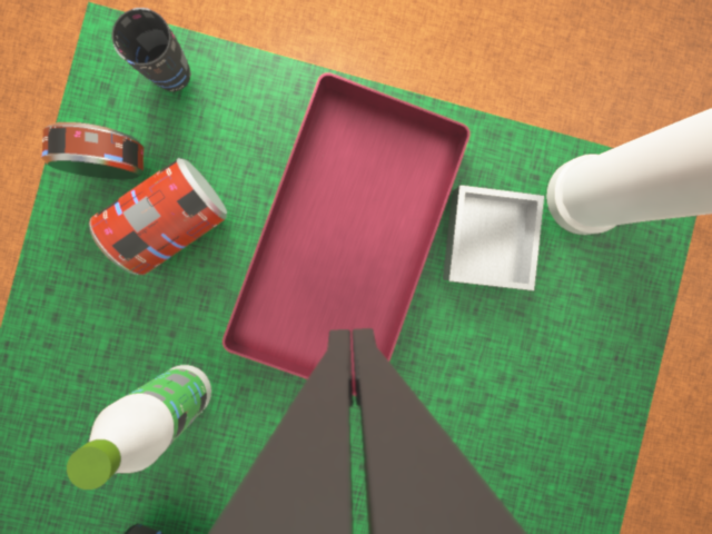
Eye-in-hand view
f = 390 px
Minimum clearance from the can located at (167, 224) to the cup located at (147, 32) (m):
0.08 m
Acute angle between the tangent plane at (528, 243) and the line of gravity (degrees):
4 deg
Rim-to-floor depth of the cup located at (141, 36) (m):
0.06 m
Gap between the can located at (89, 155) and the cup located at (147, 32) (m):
0.06 m
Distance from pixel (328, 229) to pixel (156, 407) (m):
0.24 m
